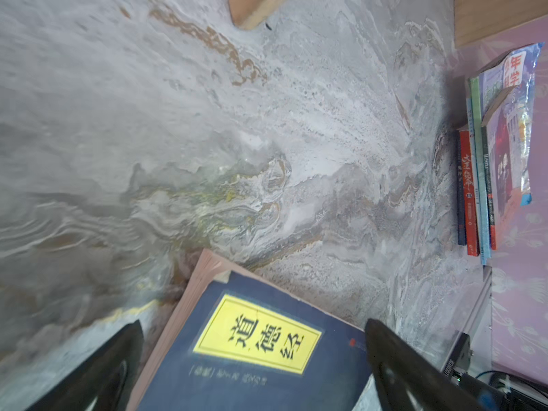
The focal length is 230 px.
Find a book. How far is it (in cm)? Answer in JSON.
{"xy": [470, 189], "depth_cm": 35.8}
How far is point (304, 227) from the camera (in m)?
0.18
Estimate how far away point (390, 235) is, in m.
0.26
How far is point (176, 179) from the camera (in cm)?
12.0
